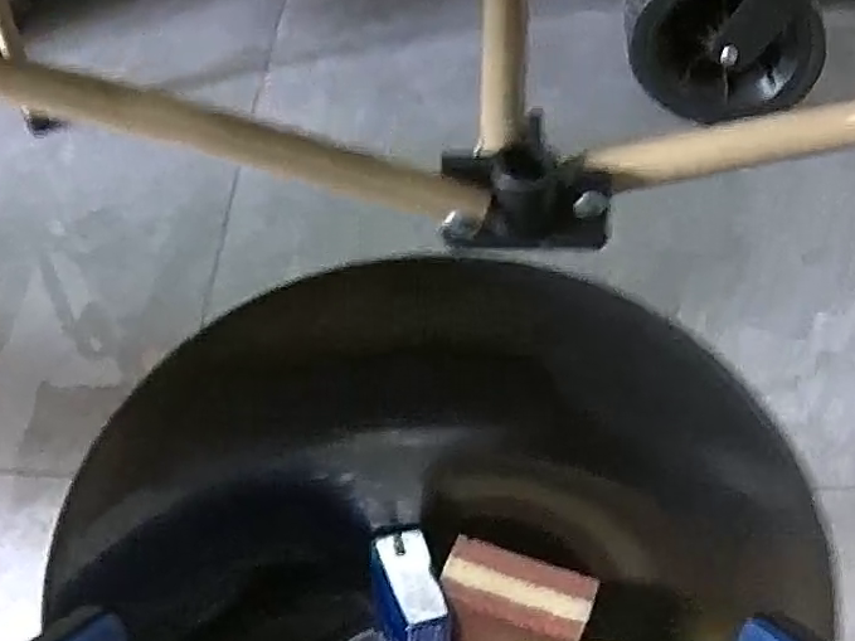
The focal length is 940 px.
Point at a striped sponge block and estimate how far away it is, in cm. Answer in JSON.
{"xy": [516, 592], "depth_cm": 41.8}
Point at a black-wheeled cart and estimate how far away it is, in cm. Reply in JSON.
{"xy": [728, 29], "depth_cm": 67.2}
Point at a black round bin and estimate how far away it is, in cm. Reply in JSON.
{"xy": [458, 370], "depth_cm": 34.7}
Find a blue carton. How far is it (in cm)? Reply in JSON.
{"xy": [408, 608], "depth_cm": 40.3}
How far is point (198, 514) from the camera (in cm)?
32.5
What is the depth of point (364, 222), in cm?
69.5
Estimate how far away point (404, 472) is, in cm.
40.9
